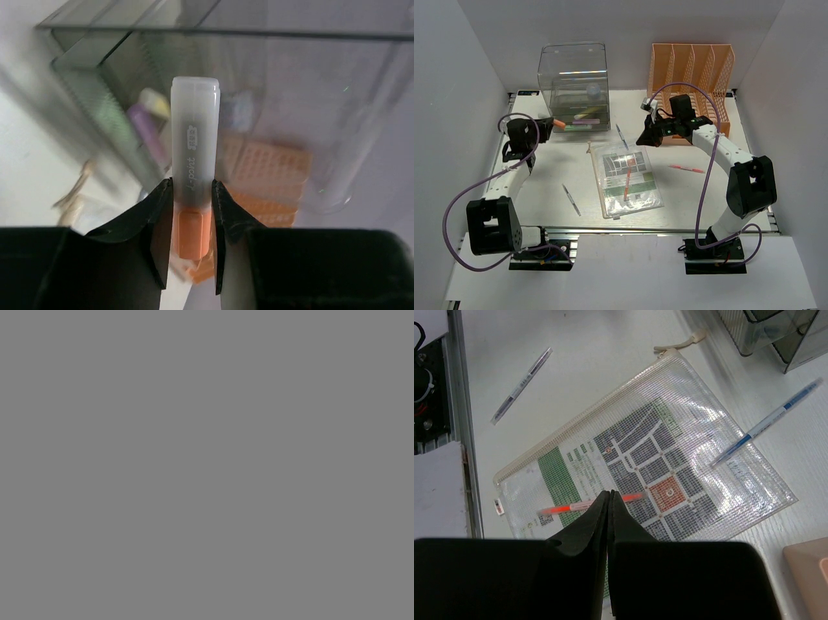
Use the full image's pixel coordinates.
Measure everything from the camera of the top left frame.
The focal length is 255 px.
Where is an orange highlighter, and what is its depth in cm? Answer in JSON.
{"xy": [193, 143], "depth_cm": 12.8}
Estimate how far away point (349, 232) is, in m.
0.034
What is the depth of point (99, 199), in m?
0.354
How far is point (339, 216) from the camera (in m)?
0.828
